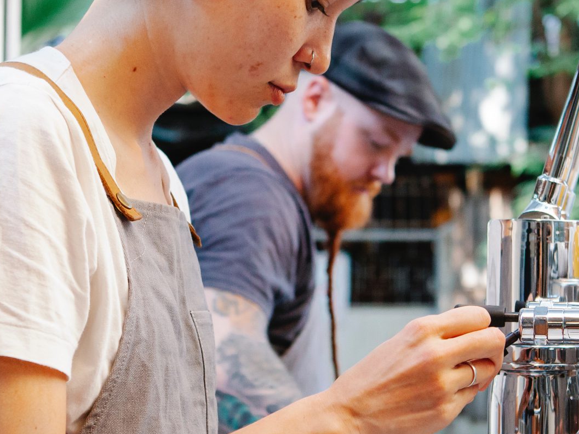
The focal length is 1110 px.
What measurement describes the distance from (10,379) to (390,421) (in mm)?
270

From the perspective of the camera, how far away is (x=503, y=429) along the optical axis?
3.04 ft

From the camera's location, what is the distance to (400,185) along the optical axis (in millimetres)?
6683

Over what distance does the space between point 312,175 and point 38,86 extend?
48.7 inches

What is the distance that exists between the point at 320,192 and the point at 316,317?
22 cm

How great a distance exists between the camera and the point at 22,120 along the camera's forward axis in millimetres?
737

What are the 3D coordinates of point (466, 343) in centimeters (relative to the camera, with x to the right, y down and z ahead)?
(13, 9, 80)

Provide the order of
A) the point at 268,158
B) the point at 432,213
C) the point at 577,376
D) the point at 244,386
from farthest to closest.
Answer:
the point at 432,213
the point at 268,158
the point at 244,386
the point at 577,376

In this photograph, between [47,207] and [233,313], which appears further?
[233,313]

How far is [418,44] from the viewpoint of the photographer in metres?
6.13

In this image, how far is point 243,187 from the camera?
1.70 meters

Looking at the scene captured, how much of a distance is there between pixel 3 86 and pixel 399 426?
1.19ft

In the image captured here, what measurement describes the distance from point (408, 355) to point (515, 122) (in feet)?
18.6

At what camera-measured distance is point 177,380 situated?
88 centimetres

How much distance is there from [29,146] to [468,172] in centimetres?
598

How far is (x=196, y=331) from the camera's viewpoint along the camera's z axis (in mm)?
930

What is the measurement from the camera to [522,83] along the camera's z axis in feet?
20.4

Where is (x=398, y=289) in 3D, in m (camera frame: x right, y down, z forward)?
(0.64, 0.42, 6.44)

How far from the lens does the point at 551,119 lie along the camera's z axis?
635 centimetres

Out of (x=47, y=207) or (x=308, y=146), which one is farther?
(x=308, y=146)

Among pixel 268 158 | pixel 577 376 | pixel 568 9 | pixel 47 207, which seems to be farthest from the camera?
pixel 568 9

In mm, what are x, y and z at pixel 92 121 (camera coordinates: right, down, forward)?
(-146, -70, 836)

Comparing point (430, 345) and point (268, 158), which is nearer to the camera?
point (430, 345)
